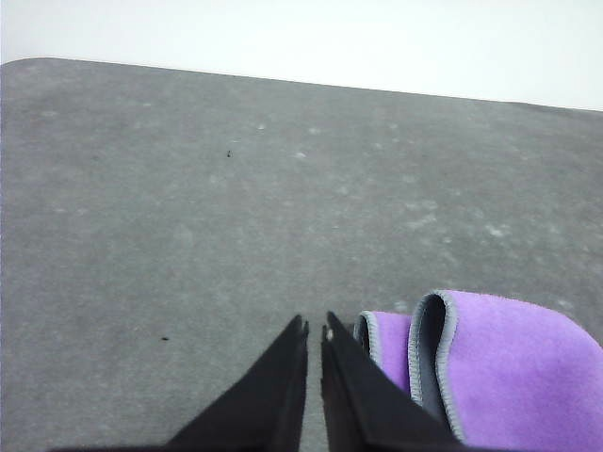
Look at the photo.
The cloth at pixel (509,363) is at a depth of 234 mm.
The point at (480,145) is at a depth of 560 mm.
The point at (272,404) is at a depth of 79 mm.
